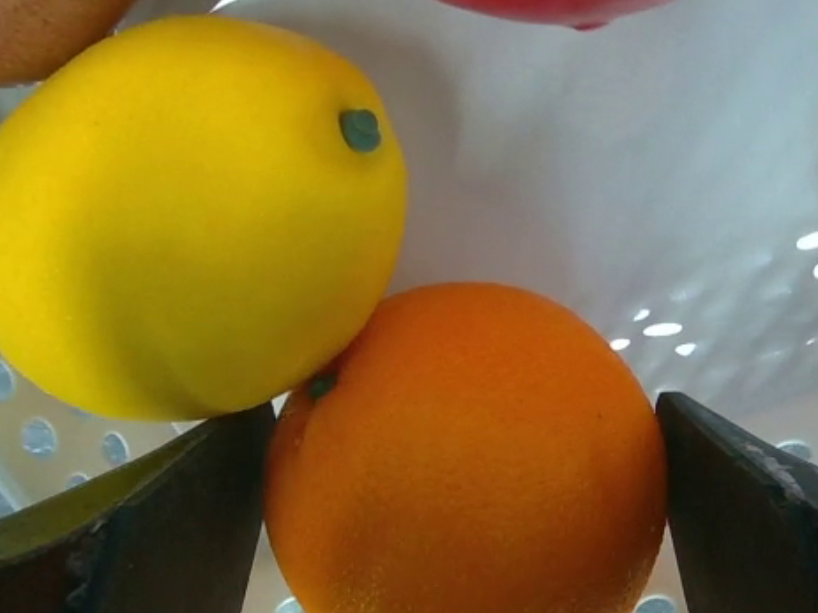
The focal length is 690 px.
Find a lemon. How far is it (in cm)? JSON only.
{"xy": [179, 214], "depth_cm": 9.6}
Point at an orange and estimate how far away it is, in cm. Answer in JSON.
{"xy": [462, 488], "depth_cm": 10.8}
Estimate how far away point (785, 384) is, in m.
0.181
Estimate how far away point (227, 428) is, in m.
0.121
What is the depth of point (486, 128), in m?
0.152
